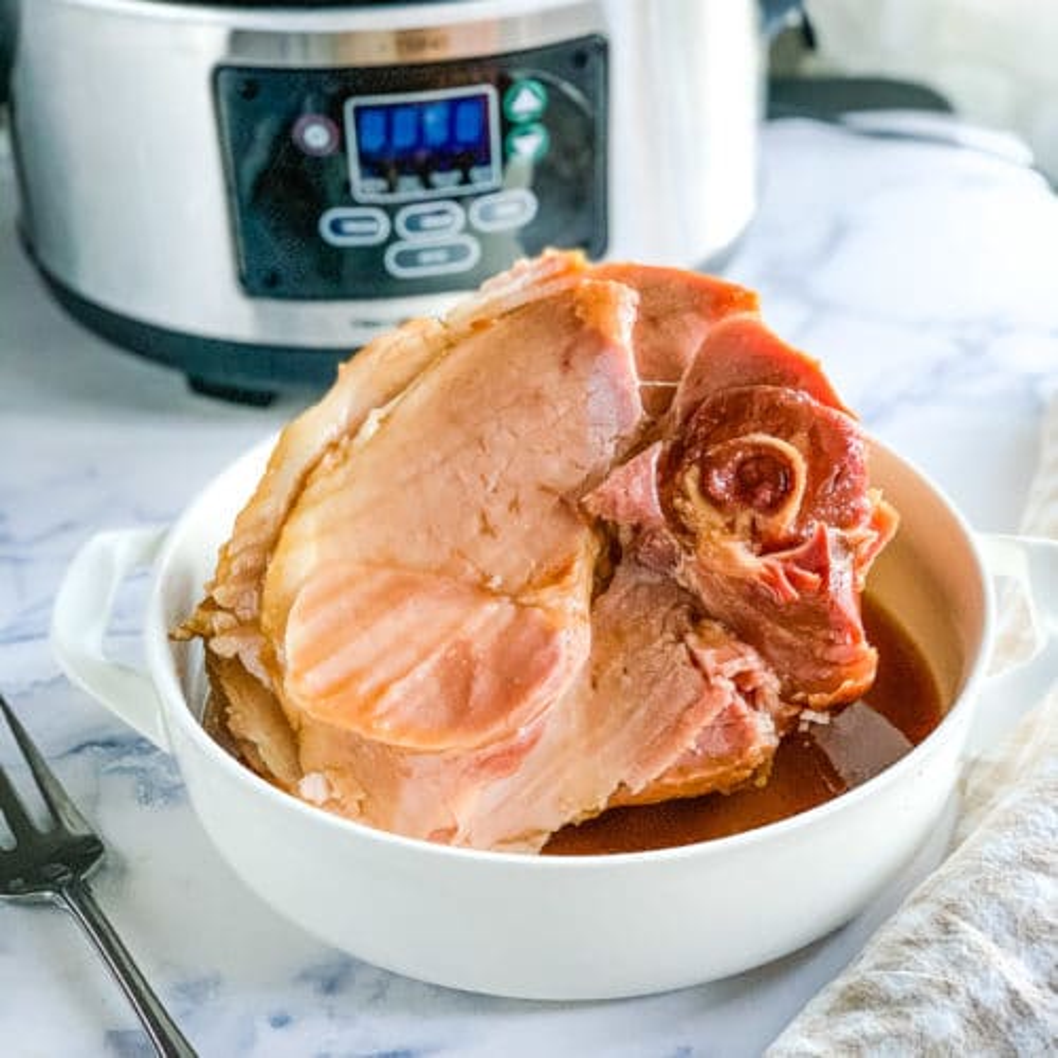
1. What's the camera's distance to the digital display screen? No need to be exact.
103 centimetres
2. What is the range offset of the slow cooker control panel at pixel <413, 172> behind the ham at pixel <546, 563>? No need to be exact.
23 centimetres
3. which is nearer, the control panel button at pixel <432, 257> or the dish handle at pixel <94, 625>
the dish handle
4. How much extra depth does pixel <527, 15> have over pixel <398, 449>? No need to be exact.
20 centimetres
5. Determine whether pixel <424, 819> is positioned at a distance of less than 30 centimetres from the camera. Yes or no?
no
6. depth from camera for pixel <479, 58>
No need to be exact.
102 centimetres
7. Distance between the control panel button at pixel <432, 257> and the digital display screen at pixel <424, 144> please
No need to be exact.
5 centimetres
